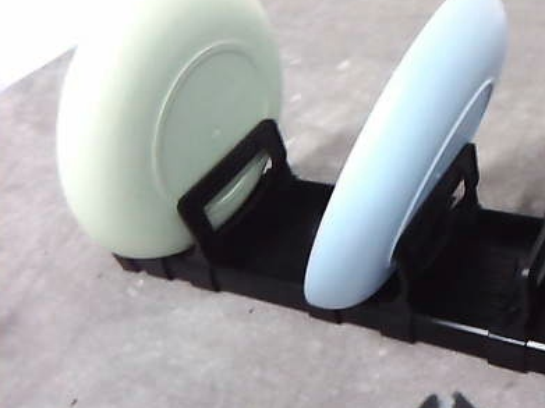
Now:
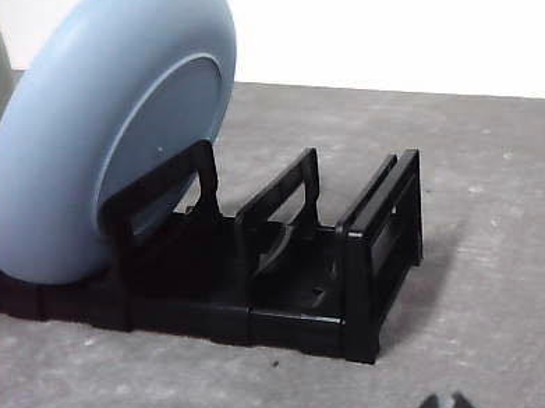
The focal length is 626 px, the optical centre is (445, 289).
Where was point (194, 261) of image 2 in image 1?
[459, 261]
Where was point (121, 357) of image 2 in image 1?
[412, 374]
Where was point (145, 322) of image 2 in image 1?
[427, 336]
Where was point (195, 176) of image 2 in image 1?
[462, 180]
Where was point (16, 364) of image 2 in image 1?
[326, 373]
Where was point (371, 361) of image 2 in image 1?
out of view
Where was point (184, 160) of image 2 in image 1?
[454, 173]
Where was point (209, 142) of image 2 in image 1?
[473, 144]
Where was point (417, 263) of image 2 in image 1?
out of view
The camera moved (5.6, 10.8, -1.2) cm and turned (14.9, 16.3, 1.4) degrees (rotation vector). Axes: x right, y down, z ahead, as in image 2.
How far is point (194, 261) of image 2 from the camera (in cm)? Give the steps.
Match in image 1: (459, 261)
Lens distortion: small
Corrected for the turn = (459, 261) rotated by (-14.9, -16.3, -1.4) degrees = (276, 431)
Parallax in y = 431 − 261 = 170 px
Pixels from centre = 431 − 289 = 142 px
Depth = (focal length × move down − pixels from centre × move ahead) / parallax = (626 × 10.8 − 142 × (-1.2)) / 170 = (6760.8 − (-170.4)) / 170 = 6931.2 / 170 = 40.8 cm
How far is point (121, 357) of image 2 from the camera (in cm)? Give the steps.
Match in image 1: (412, 374)
Lens distortion: small
Corrected for the turn = (412, 374) rotated by (-14.9, -16.3, -1.4) degrees = (219, 565)
Parallax in y = 565 − 357 = 208 px
Pixels from centre = 565 − 289 = 276 px
Depth = (focal length × move down − pixels from centre × move ahead) / parallax = (626 × 10.8 − 276 × (-1.2)) / 208 = (6760.8 − (-331.2)) / 208 = 7092 / 208 = 34.1 cm
